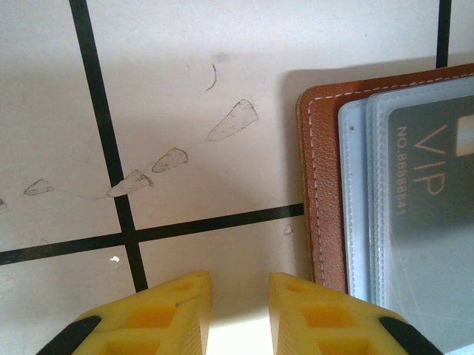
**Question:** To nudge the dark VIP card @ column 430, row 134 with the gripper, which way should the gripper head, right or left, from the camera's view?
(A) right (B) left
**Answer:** A

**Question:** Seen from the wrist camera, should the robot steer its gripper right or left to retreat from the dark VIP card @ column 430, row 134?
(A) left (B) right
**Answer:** A

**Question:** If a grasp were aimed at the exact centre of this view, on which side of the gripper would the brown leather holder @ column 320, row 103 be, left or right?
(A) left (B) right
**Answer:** B

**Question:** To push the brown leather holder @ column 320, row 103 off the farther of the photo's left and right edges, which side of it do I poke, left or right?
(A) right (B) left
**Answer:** A

